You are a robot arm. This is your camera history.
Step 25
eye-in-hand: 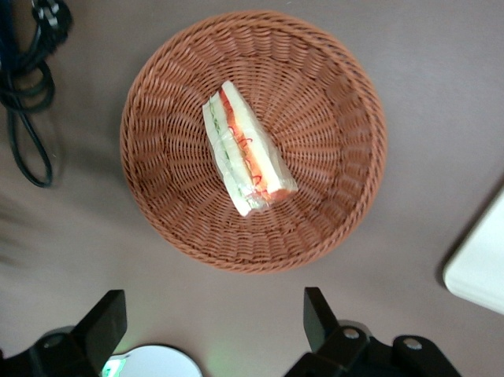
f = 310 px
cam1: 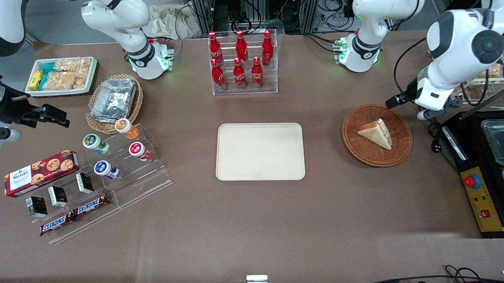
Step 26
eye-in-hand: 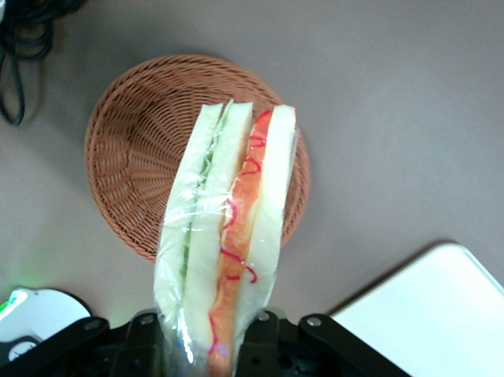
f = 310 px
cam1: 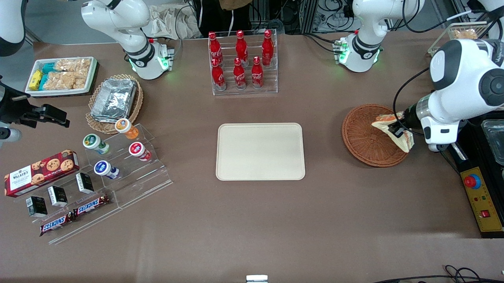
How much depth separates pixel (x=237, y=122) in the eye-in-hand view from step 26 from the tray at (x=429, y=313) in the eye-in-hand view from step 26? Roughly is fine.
32 cm.

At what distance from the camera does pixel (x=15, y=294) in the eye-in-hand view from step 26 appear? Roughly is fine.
Looks like 55 cm.

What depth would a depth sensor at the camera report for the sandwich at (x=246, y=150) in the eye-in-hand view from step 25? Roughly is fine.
29 cm or so.

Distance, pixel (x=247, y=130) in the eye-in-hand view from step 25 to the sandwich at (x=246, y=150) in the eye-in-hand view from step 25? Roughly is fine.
Roughly 2 cm.

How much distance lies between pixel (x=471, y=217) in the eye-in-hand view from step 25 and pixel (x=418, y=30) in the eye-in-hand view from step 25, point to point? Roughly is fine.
It comes to 25 cm.

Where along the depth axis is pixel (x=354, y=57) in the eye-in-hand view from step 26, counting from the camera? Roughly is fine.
I'd say 37 cm.

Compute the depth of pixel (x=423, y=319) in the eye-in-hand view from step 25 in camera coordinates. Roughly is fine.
Depth: 46 cm.

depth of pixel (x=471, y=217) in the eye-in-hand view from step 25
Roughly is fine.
Close to 40 cm.

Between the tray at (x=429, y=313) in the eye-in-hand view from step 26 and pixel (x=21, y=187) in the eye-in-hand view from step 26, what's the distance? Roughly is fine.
I'd say 68 cm.

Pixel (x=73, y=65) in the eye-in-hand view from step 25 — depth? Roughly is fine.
The depth is 37 cm.

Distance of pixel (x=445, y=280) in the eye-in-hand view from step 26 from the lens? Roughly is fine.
Roughly 45 cm from the viewpoint.

